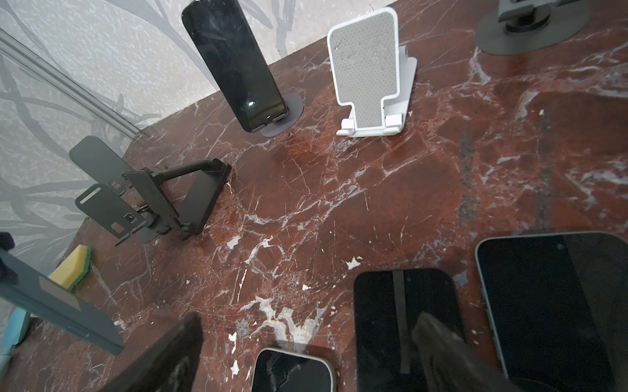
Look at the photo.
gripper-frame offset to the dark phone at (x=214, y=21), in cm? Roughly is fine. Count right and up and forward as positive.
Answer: [-10, +14, +25]
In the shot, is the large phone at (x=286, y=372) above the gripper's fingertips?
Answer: no
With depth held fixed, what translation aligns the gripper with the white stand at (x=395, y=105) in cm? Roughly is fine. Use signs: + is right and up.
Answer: [+10, +6]
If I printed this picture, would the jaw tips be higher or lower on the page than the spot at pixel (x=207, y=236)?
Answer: lower
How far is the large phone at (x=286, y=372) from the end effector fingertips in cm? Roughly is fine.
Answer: 11
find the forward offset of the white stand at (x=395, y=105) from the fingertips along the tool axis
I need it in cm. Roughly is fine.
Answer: 20
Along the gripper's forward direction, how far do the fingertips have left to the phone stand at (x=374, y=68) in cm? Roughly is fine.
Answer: 17
